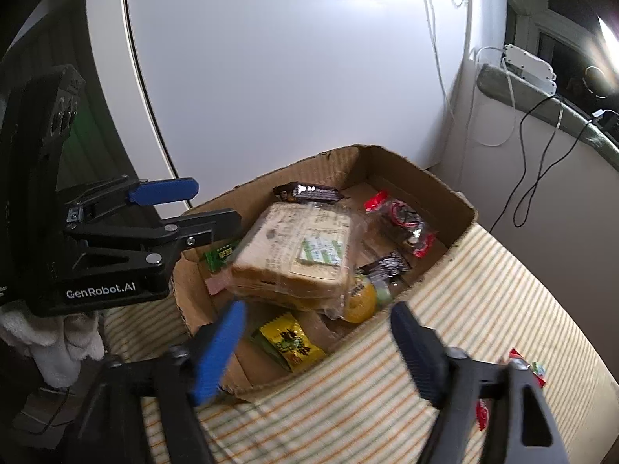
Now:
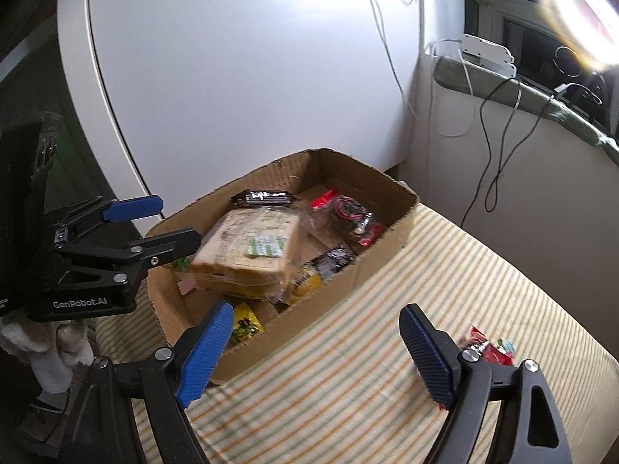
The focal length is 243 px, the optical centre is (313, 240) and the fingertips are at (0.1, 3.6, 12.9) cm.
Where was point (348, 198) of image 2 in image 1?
[402, 203]
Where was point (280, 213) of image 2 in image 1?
[334, 214]
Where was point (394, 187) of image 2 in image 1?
[451, 198]
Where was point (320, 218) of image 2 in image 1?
[370, 222]
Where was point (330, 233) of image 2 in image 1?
[380, 239]
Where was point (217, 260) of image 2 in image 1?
[267, 266]
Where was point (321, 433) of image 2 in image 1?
[363, 454]
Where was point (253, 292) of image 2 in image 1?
[306, 304]
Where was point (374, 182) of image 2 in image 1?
[429, 189]
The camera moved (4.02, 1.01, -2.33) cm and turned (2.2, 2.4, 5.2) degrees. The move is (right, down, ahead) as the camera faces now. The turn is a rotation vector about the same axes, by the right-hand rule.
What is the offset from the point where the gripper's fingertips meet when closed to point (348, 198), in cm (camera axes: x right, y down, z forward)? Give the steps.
Match in image 1: (402, 203)
Lens distortion: too large to triangulate
Depth ≈ 26.6 cm
Right of the camera = (x - centre x) * depth / focal length = (348 - 313) * 26.6 / 243 = 3.8 cm
Down from the camera = (y - centre y) * depth / focal length = (198 - 240) * 26.6 / 243 = -4.6 cm
From the fingertips = (right, down, depth) - fingertips = (3.8, -4.6, 26.6) - (0.1, 3.6, 12.9) = (3.7, -8.2, 13.7) cm
Between the fingers? no
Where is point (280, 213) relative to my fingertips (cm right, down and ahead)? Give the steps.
Match in image 1: (334, 214)
Lens distortion: small
With the camera's turn undone = (334, 214) rotated by (-2.2, -2.4, -5.2) degrees = (322, 222)
Shift in x = 322 - 280 = 42 px
Pixels from centre = 322 - 313 = 9 px
Depth = (focal length * move right - pixels from centre * move ahead) / shift = (243 * 4.02 - 9 * (-2.33)) / 42 = (976.86 - (-20.97)) / 42 = 997.83 / 42 = 23.8 cm
Right of the camera = (x - centre x) * depth / focal length = (280 - 313) * 23.8 / 243 = -3.2 cm
Down from the camera = (y - centre y) * depth / focal length = (213 - 240) * 23.8 / 243 = -2.6 cm
From the fingertips = (right, down, depth) - fingertips = (-3.2, -2.6, 23.8) - (0.1, 3.6, 12.9) = (-3.3, -6.2, 10.9) cm
Between the fingers? no
